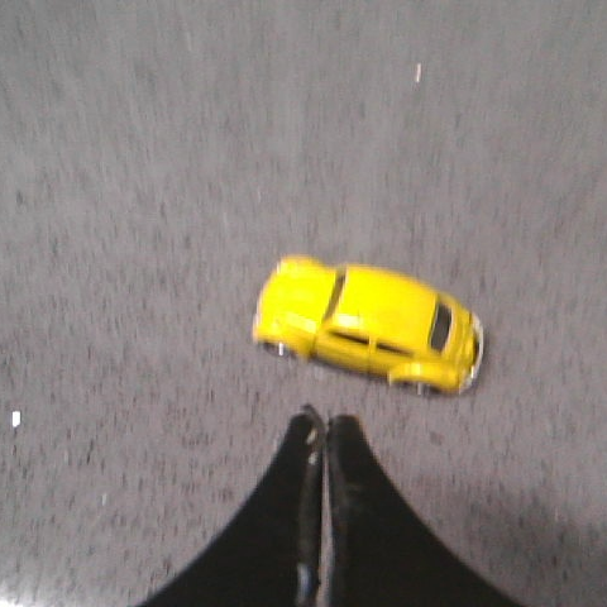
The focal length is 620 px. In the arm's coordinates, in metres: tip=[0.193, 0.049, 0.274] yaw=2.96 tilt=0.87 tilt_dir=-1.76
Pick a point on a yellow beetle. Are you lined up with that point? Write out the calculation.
Yellow beetle: at (367, 319)
Going straight down, the gripper lands at: (326, 559)
Gap right in the image ≈ 0.021 m
Gap up in the image ≈ 0.092 m
Image right, in the arm's axes = (cos(yaw), sin(yaw)) = (cos(2.96), sin(2.96)) = (-0.984, 0.181)
Image up, in the arm's axes = (-sin(yaw), cos(yaw)) = (-0.181, -0.984)
Move = gap right × image right + gap up × image up = 0.021 × (-0.984, 0.181) + 0.092 × (-0.181, -0.984) = (-0.037, -0.087) m
Target = tip + move = (0.193, 0.049) + (-0.037, -0.087) = (0.156, -0.038) m
Length of the move = √((-0.037)² + (-0.087)²) = 0.095 m
Lined up (within 0.02 m)? 0.095 ≥ 0.02, so no
